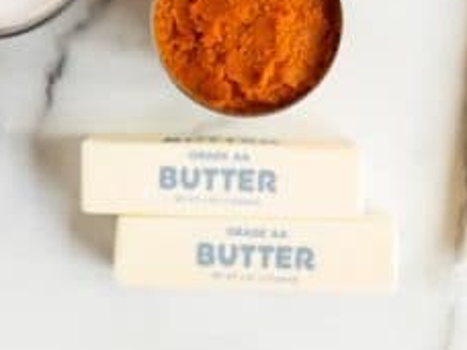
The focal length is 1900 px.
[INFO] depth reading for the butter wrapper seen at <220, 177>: 82.3 cm.
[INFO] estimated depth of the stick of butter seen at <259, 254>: 82.9 cm.
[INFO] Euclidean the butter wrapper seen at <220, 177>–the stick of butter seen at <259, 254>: 3.9 cm.
